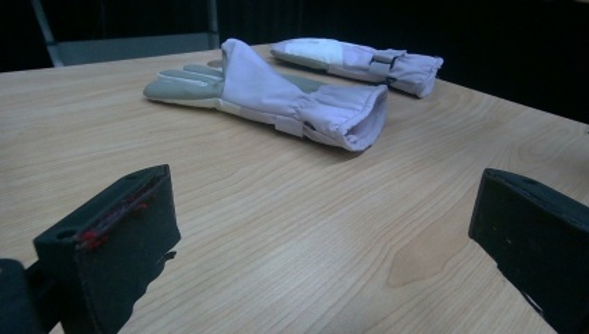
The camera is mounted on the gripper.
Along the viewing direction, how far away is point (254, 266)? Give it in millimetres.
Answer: The depth is 158 mm.
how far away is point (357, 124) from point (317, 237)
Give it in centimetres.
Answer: Somewhere around 10.5 cm.
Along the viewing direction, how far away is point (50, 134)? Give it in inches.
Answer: Close to 10.0 in.
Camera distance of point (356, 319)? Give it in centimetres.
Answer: It's 13.7 cm away.
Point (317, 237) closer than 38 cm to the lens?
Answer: yes
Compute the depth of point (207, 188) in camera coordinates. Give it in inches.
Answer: The depth is 8.2 in.
